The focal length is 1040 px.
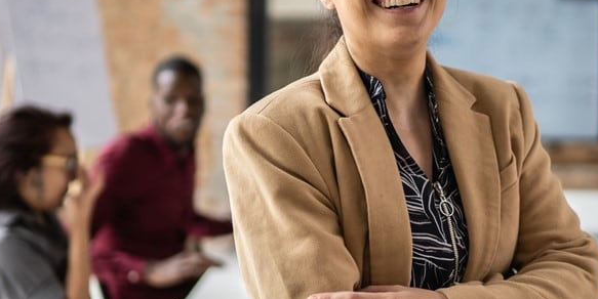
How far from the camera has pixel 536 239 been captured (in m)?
1.46

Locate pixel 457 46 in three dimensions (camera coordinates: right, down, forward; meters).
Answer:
(0.87, -0.56, 5.61)

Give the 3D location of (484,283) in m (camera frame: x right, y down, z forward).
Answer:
(0.25, 0.18, 1.39)

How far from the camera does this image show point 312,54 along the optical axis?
63.9 inches

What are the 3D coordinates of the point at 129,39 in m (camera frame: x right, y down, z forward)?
(-0.99, -0.65, 6.26)

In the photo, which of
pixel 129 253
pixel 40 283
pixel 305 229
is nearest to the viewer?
pixel 305 229

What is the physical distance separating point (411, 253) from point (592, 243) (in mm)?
328

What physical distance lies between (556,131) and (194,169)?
253 centimetres

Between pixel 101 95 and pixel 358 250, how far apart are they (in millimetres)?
3483

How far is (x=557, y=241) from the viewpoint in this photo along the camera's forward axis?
147 centimetres

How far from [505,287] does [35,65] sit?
327cm

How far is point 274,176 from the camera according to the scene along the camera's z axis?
1.31 metres

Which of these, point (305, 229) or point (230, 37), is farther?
point (230, 37)

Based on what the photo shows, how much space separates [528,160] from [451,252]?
193mm

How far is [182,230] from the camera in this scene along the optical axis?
12.4ft

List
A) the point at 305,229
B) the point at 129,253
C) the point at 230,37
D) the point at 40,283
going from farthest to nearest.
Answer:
the point at 230,37 > the point at 129,253 > the point at 40,283 > the point at 305,229

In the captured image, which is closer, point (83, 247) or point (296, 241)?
point (296, 241)

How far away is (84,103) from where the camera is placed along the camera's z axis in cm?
456

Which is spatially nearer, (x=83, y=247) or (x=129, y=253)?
(x=83, y=247)

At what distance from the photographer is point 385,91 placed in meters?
1.41

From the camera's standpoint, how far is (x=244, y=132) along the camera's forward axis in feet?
4.41

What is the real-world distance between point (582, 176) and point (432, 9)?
16.3 feet

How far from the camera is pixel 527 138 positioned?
147 centimetres
